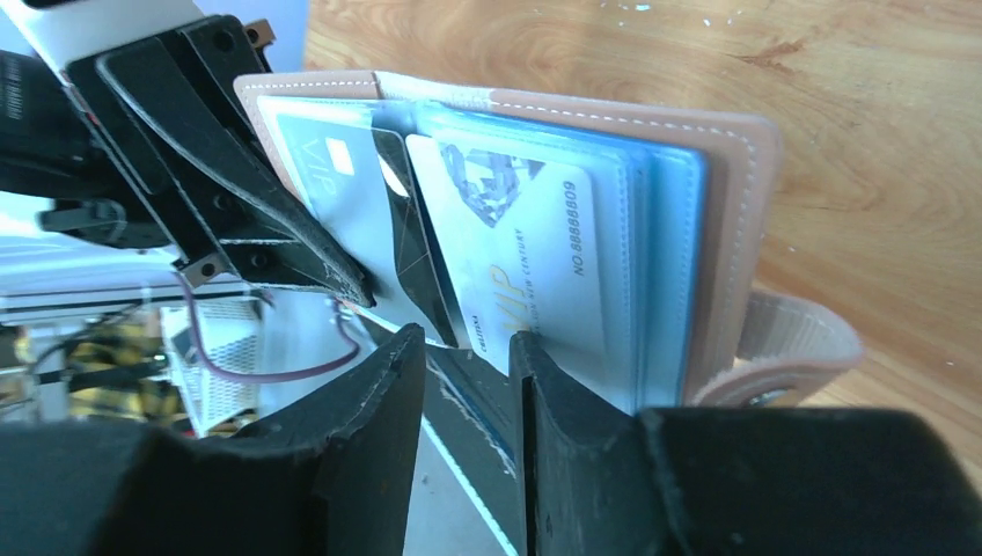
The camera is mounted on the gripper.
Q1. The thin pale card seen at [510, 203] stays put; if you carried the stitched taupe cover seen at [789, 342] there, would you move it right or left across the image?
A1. left

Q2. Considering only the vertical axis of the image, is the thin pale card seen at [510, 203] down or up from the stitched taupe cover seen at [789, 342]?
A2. up

